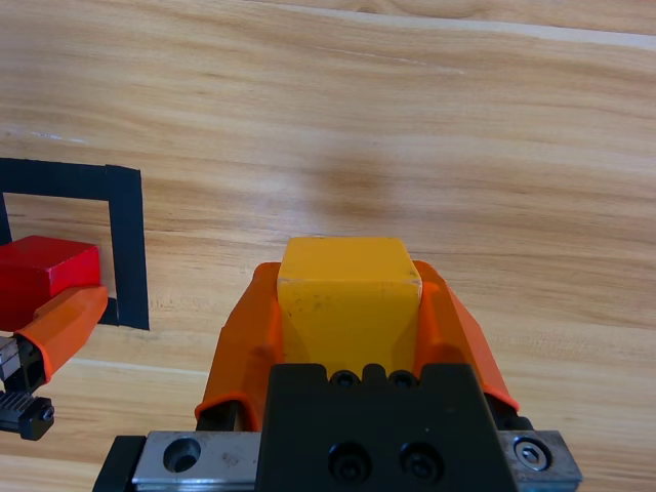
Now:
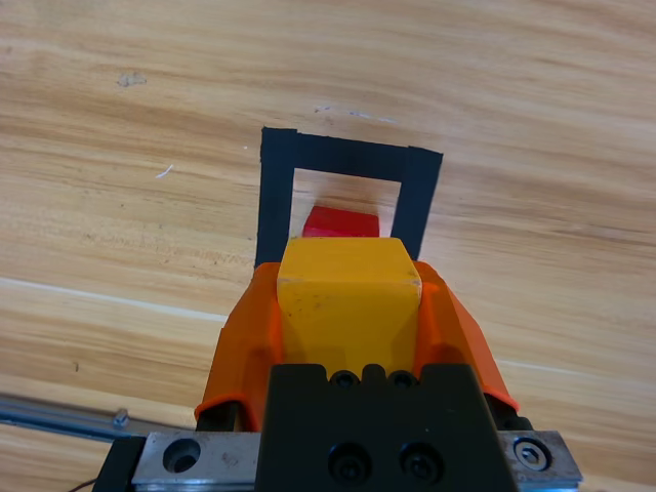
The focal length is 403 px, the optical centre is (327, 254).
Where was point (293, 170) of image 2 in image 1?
[2, 194]
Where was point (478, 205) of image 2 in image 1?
[188, 219]
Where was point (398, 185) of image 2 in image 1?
[106, 203]
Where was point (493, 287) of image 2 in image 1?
[228, 302]
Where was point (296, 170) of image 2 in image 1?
[5, 194]
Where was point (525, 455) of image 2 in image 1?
on the gripper
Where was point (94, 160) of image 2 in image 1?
out of view
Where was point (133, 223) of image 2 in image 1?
out of view
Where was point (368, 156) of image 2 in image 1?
[70, 176]
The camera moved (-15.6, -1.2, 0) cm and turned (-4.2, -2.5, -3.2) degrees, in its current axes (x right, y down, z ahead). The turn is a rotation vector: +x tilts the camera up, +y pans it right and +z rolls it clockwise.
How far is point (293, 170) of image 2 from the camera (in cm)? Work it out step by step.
Match in image 1: (2, 194)
Lens distortion: small
Without the rotation = (2, 194) rotated by (4.2, 2.5, 3.2) degrees = (30, 149)
Disparity in x = 30 − 293 = -263 px
Pixels from centre = 30 − 327 = -297 px
Depth = (focal length × move right − pixels from centre × move ahead) / disparity = (403 × (-15.6) − (-297) × 0) / (-263) = (-6286.8 − 0) / (-263) = -6286.8 / (-263) = 23.9 cm
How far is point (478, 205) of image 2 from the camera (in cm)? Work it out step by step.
Match in image 1: (188, 219)
Lens distortion: small
Without the rotation = (188, 219) rotated by (4.2, 2.5, 3.2) degrees = (209, 182)
Disparity in x = 209 − 478 = -269 px
Pixels from centre = 209 − 327 = -118 px
Depth = (focal length × move right − pixels from centre × move ahead) / disparity = (403 × (-15.6) − (-118) × 0) / (-269) = (-6286.8 − 0) / (-269) = -6286.8 / (-269) = 23.4 cm
